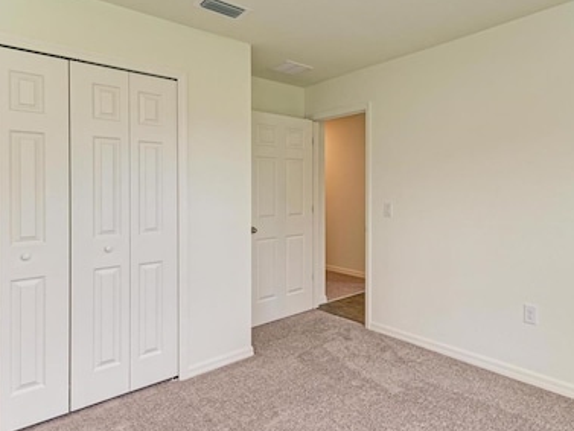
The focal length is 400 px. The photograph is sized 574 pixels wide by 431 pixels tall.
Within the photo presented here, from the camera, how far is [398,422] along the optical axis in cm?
213

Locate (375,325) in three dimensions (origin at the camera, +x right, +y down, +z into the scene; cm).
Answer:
(81, 96, 351)

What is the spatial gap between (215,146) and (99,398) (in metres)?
1.67

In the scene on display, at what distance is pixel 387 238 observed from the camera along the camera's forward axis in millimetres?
3401

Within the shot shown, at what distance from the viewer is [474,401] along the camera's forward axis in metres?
2.27

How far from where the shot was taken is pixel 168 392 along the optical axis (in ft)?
8.82

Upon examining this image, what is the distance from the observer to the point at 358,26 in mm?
2587

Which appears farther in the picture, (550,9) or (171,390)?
(171,390)

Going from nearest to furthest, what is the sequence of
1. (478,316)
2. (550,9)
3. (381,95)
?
1. (550,9)
2. (478,316)
3. (381,95)

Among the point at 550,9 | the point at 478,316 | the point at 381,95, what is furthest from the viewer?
the point at 381,95

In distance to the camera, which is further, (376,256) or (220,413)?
(376,256)

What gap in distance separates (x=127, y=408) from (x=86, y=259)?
881mm

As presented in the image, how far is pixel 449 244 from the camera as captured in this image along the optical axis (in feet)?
9.43

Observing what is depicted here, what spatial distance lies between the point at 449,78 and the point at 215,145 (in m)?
1.79

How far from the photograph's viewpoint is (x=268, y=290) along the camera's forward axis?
155 inches

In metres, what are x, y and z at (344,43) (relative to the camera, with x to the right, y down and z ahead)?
(0.45, -1.29, 2.90)

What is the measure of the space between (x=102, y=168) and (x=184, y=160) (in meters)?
0.48

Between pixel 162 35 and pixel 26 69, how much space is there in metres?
0.77

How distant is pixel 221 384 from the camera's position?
8.98 feet

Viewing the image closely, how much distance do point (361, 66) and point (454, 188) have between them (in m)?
1.42

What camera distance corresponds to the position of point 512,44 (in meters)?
2.38

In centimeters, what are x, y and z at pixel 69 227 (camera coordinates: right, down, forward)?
(-117, 6, 246)
